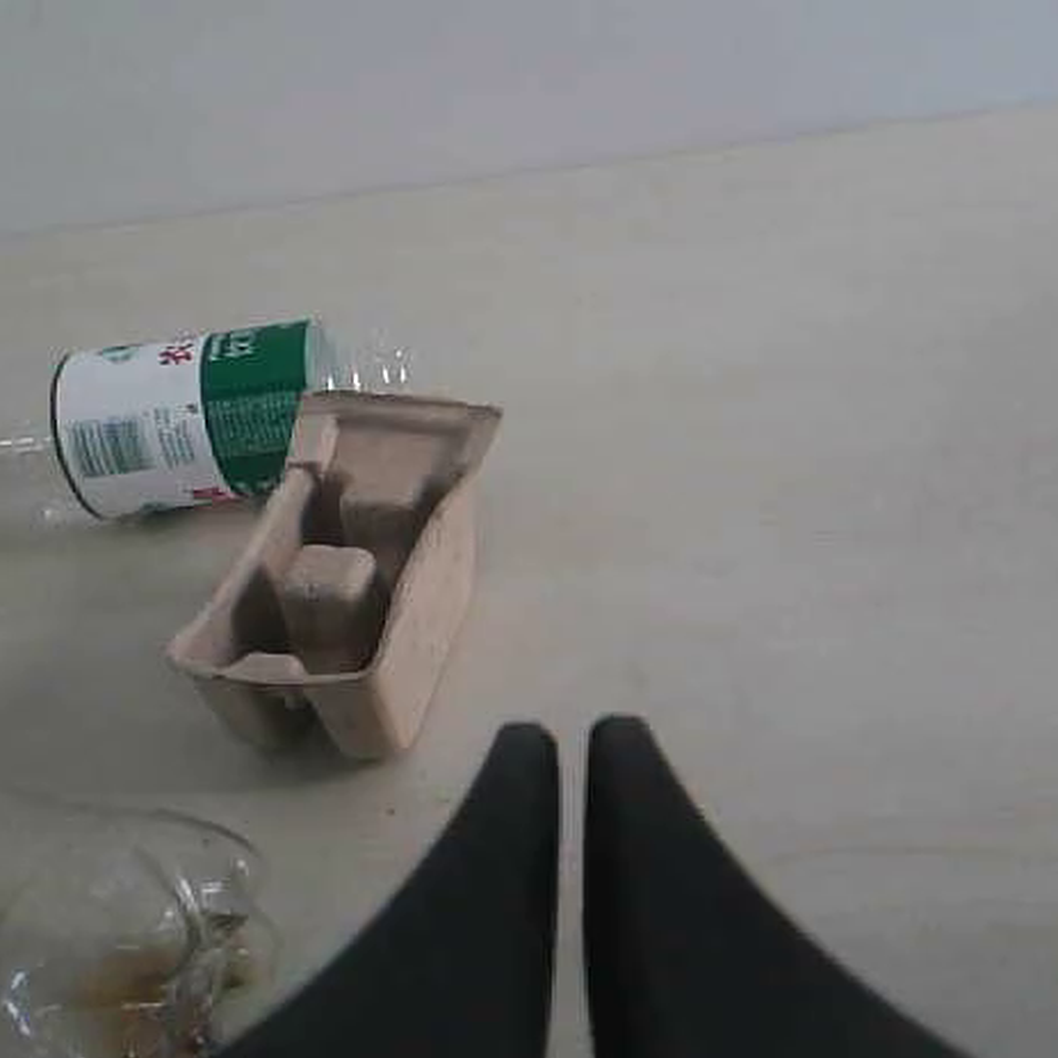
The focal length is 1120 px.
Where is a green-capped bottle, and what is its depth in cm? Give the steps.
Pixel: (167, 422)
Edge pixels: (113, 346), (138, 513)
Size in the image = sqrt((138 - 113)**2 + (513 - 346)**2) = 169 px
Physical size ~ 6.2 cm
Distance from the camera = focal length * physical size / size in the image = 1120 * 6.2 / 169 = 41.1 cm
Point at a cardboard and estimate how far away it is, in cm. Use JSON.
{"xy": [434, 598], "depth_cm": 34.2}
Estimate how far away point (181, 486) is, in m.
0.41
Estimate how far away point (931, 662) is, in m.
0.34
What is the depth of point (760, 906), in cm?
8.2
